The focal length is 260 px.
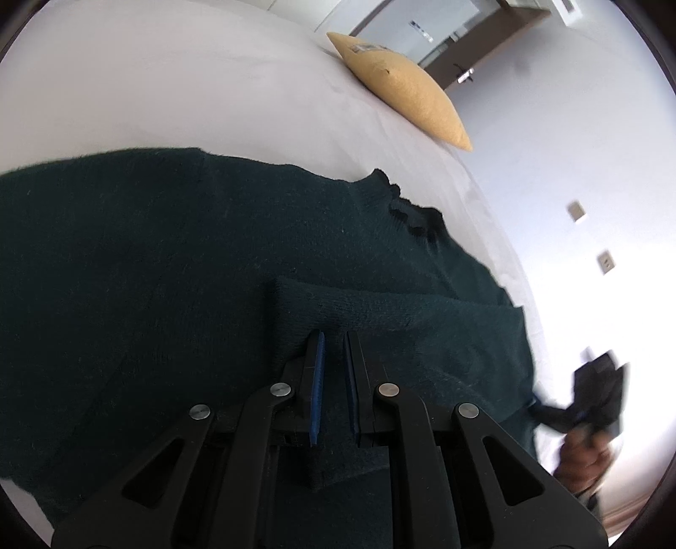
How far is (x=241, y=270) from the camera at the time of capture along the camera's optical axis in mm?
123

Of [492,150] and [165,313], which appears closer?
[165,313]

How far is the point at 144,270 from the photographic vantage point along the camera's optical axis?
0.094 meters

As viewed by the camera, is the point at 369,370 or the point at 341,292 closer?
the point at 369,370

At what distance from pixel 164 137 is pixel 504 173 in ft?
6.288

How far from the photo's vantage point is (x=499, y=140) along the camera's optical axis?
56.18 inches

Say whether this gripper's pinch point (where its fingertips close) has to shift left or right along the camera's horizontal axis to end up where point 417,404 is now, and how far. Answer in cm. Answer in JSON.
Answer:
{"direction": "right", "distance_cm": 2.7}

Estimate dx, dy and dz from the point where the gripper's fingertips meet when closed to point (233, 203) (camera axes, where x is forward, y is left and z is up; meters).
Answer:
(0.003, 0.055, 0.076)

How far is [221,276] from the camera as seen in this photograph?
11.5 cm

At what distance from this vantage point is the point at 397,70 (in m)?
0.429

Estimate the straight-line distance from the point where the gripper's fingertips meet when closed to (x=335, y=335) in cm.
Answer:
0.5

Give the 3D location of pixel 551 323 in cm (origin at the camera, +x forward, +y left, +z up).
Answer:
(106.3, -123.5, -25.8)

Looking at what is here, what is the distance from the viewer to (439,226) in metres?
0.271

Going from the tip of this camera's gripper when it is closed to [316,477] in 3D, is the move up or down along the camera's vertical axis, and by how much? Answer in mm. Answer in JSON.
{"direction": "down", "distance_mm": 62}

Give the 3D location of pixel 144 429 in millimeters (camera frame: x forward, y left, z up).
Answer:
(67, 72, -59)

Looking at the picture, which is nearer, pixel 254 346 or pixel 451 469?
pixel 451 469

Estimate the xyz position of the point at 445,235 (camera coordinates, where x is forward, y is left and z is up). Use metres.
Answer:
(0.272, -0.126, 0.047)

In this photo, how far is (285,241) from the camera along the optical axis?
0.146 meters

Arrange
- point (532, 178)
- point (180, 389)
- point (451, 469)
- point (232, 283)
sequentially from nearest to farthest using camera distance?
point (451, 469), point (180, 389), point (232, 283), point (532, 178)

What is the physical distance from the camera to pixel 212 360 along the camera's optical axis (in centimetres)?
9.8

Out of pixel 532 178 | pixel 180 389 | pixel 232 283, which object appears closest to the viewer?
pixel 180 389

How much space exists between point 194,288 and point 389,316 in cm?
11.2

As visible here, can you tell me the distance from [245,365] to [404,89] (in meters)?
0.640

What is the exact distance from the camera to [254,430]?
6.0cm

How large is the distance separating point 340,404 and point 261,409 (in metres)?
0.060

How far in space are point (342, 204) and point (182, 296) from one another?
12.9cm

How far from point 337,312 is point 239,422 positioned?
0.082 m
